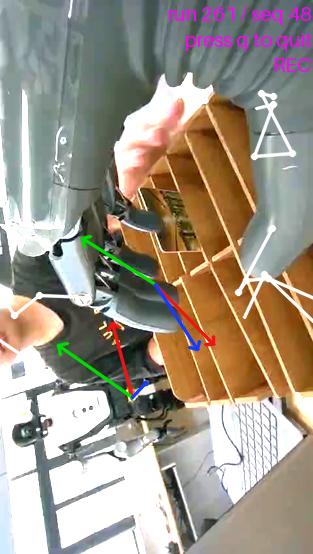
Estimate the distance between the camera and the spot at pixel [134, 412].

That's 68.8 inches.

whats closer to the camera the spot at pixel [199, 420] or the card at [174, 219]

Looks like the card at [174, 219].

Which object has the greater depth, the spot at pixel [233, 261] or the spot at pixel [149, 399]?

The spot at pixel [149, 399] is more distant.

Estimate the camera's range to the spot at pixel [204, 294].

The spot at pixel [204, 294] sits about 8.3 inches away.

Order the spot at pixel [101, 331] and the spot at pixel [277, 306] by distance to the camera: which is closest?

Should be the spot at pixel [277, 306].

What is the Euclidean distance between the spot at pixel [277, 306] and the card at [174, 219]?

About 3.6 inches, straight-line.

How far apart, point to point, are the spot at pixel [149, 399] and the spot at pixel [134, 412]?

My estimate is 4.6 inches.

